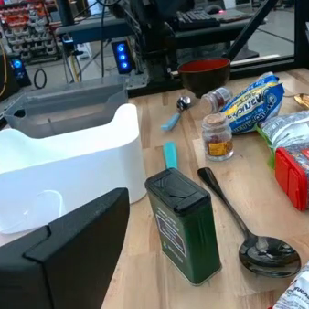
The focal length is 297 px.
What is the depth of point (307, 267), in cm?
21.1
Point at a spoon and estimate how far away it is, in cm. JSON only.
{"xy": [257, 249], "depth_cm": 26.0}
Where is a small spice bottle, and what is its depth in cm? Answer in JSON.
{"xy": [217, 137], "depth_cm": 40.1}
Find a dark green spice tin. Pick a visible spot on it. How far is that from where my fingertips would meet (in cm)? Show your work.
Where the fingertips would meet: pixel (227, 198), depth: about 11.0 cm
Dark green spice tin: pixel (184, 226), depth: about 22.0 cm
Forward = object depth - fingertip depth = 22.0 - 11.0 = 11.0 cm
Right of the fingertips: about -2.2 cm
Down from the fingertips: about 4.0 cm
Distance = sqrt(forward^2 + right^2 + down^2) = sqrt(11.0^2 + (-2.2)^2 + 4.0^2) = 11.9 cm
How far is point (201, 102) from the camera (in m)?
0.570
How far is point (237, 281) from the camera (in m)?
0.248
